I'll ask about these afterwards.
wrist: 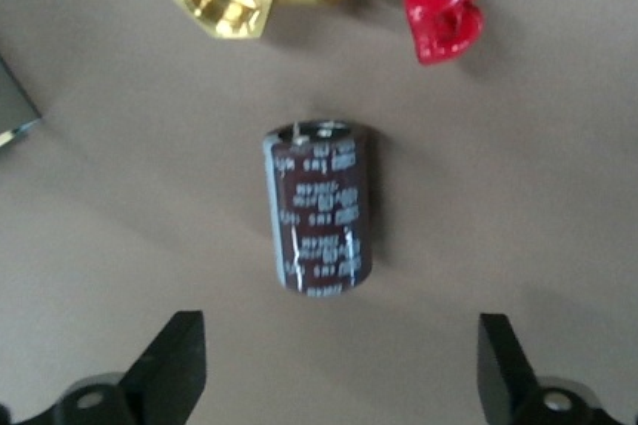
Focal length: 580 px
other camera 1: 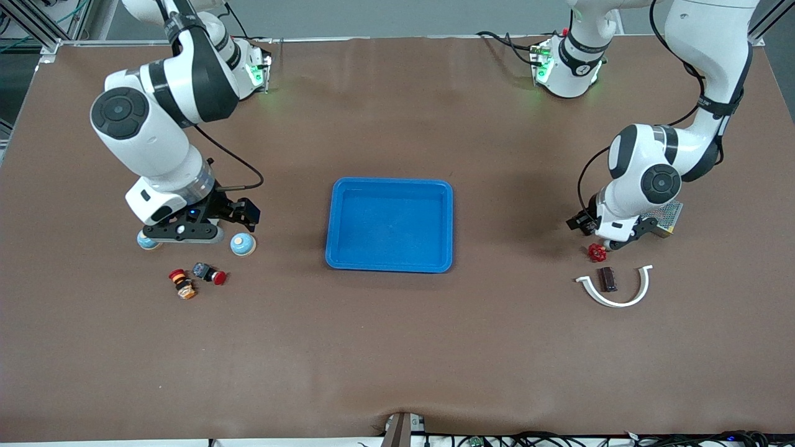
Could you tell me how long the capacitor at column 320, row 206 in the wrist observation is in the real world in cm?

5.2 centimeters

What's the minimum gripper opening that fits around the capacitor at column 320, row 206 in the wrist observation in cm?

2.9 centimeters

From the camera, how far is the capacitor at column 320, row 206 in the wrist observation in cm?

16.3 centimeters

